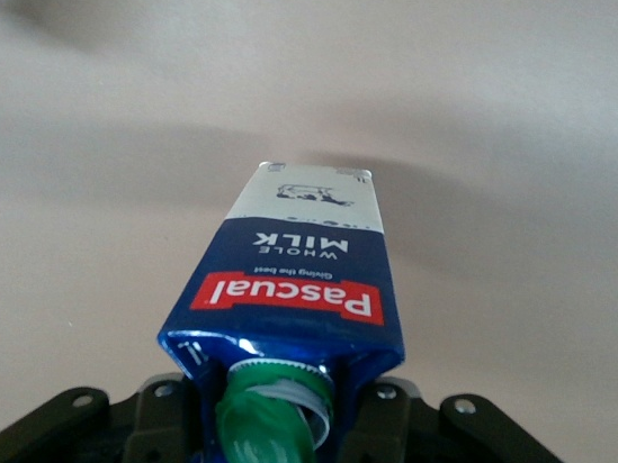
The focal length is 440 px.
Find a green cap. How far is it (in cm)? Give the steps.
Pixel: (265, 432)
Edges: (216, 414), (330, 414)
Apparent size = 330 - 216 = 114 px
Physical size ~ 2.9 cm
Distance = focal length * physical size / apparent size = 440 * 2.9 / 114 = 11.2 cm
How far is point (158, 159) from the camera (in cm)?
42.4
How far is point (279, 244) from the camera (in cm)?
15.5
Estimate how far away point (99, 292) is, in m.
0.47
